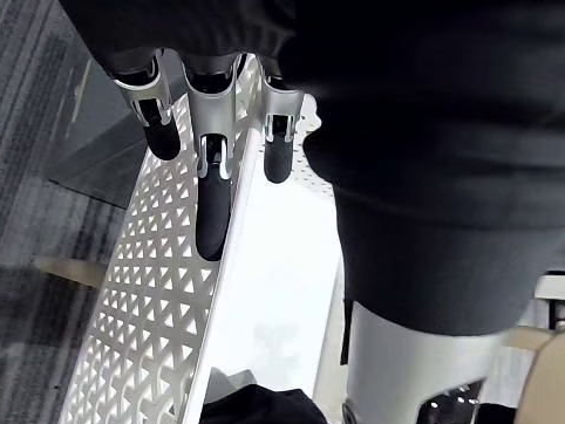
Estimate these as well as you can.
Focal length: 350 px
Of the spot at x=548, y=356 and the spot at x=172, y=26, nearest the camera position is the spot at x=172, y=26.
Looking at the spot at x=63, y=75 and the spot at x=129, y=241, the camera sits closer to the spot at x=129, y=241.
Looking at the spot at x=414, y=403 and the spot at x=43, y=356, the one further back is the spot at x=43, y=356.
Taking depth into account, the spot at x=43, y=356 and the spot at x=548, y=356 are 662 mm apart.
Between the spot at x=129, y=241 and the spot at x=172, y=26, the distance is 197 mm.
From the viewpoint of this photo, the spot at x=24, y=1 is 565 mm away.
The segment joining the spot at x=414, y=403 and the spot at x=63, y=75 has a length of 695 mm.
